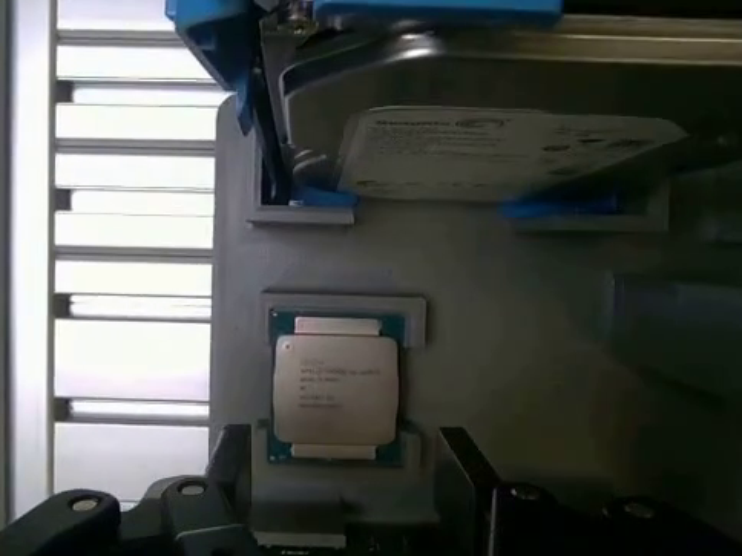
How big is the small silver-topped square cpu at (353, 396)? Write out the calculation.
Actual size ~ 4.2 cm
Opposite edges: (273, 395), (397, 398)
Size in the image = sqrt((397 - 273)**2 + (398 - 395)**2) = 124 px
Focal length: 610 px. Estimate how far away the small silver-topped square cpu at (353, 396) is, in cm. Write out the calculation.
Distance from the camera = focal length * actual size / size in the image = 610 * 4.2 / 124 = 20.7 cm
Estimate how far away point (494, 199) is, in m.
0.206
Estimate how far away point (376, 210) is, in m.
0.215
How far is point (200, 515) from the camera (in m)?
0.095
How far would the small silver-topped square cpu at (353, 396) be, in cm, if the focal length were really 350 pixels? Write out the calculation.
Distance from the camera = focal length * actual size / size in the image = 350 * 4.2 / 124 = 11.9 cm
